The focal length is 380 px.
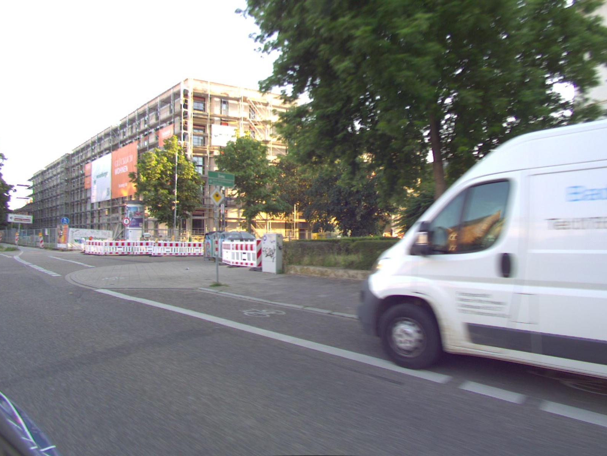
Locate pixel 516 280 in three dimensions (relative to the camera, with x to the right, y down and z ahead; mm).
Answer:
(1912, 455, 3331)

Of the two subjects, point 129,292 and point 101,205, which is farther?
point 101,205

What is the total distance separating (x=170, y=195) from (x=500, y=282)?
32029mm

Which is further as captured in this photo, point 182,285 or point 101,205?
point 101,205

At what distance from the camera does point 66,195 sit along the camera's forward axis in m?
67.4

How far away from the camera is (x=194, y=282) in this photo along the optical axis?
11442 millimetres

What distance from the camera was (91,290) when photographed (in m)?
10.0

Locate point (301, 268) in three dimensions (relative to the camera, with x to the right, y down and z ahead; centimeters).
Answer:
(-8, 141, 1347)

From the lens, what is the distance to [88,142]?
6312 centimetres

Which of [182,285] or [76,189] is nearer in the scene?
[182,285]

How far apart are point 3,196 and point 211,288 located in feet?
215

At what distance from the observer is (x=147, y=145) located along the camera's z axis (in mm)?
45555

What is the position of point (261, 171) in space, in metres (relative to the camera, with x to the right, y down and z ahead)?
(-2.58, -3.37, 23.24)

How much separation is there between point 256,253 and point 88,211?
53459 millimetres

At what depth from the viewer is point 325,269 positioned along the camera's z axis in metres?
12.7

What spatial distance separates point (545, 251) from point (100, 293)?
31.2ft

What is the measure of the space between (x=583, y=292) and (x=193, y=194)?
31584mm

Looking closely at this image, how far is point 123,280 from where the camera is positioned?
12.0m

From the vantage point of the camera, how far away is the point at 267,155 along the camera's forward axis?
85.2 feet

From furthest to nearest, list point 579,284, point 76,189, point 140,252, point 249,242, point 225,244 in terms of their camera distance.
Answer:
point 76,189
point 140,252
point 225,244
point 249,242
point 579,284

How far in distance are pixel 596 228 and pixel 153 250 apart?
2839cm

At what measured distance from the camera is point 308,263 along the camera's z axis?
45.2 feet

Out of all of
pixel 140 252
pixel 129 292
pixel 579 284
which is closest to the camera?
pixel 579 284
